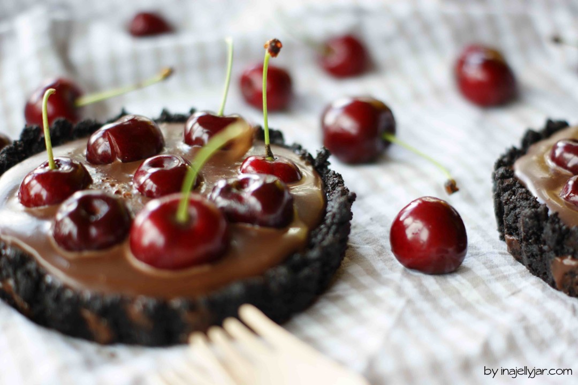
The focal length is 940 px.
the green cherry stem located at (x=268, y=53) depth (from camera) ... 27.7 cm
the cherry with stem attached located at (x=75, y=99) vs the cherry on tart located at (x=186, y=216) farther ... the cherry with stem attached
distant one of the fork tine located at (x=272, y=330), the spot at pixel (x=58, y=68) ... the spot at pixel (x=58, y=68)
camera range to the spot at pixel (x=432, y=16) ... 46.5 cm
